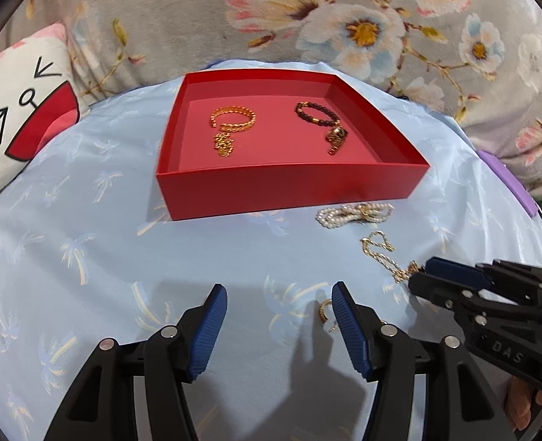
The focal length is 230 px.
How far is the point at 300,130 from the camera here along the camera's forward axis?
272 mm

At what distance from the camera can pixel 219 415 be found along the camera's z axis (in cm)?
8.2

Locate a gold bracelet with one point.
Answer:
[233, 118]

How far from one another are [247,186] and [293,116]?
185 mm

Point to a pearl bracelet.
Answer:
(353,214)

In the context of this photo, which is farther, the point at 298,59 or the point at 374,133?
the point at 298,59

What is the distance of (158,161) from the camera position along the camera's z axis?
5.50 inches

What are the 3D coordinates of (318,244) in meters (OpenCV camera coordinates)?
(0.035, 0.018, 0.166)

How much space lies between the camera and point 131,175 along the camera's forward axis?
0.673 ft

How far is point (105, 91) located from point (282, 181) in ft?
1.681

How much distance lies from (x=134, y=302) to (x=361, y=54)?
521 mm

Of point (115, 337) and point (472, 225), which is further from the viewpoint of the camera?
point (472, 225)

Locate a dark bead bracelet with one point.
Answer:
(316, 112)

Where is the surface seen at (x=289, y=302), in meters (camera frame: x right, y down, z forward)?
(0.011, 0.050, 0.132)

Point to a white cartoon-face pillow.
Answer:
(22, 109)

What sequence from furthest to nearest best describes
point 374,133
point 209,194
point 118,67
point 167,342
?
1. point 118,67
2. point 374,133
3. point 209,194
4. point 167,342

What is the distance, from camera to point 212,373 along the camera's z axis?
98 mm

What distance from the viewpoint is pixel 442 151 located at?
11.76 inches

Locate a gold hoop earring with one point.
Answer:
(325,308)

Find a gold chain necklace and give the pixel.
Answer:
(400, 274)

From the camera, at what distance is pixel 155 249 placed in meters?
0.150

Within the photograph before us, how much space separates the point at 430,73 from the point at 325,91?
293 mm

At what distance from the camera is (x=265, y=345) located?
4.44 inches
